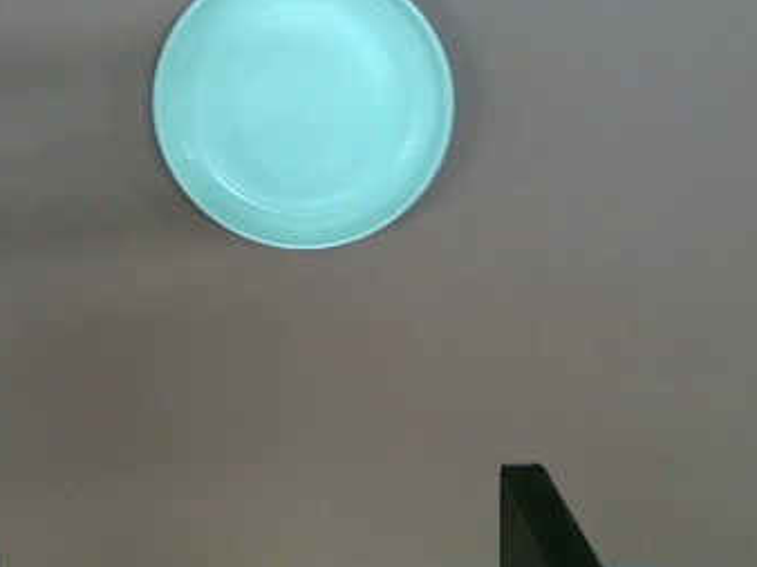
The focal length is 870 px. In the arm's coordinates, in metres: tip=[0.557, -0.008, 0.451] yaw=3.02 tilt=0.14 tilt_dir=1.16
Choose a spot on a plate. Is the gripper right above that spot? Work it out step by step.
Plate: pixel (305, 75)
Spot straight below the gripper: (322, 65)
Gap right in the picture ≈ -0.011 m
Gap up in the picture ≈ -0.006 m
Picture right, in the arm's axes = (cos(yaw), sin(yaw)) = (cos(3.02), sin(3.02)) = (-0.993, 0.121)
Picture up, in the arm's axes = (-sin(yaw), cos(yaw)) = (-0.121, -0.993)
Move = gap right × picture right + gap up × picture up = -0.011 × (-0.993, 0.121) + (-0.006) × (-0.121, -0.993) = (0.012, 0.005) m
Target = tip + move = (0.557, -0.008) + (0.012, 0.005) = (0.569, -0.003) m
Length of the move = √(0.012² + 0.005²) = 0.013 m
Lined up (within 0.02 m)? 0.013 < 0.02, so yes
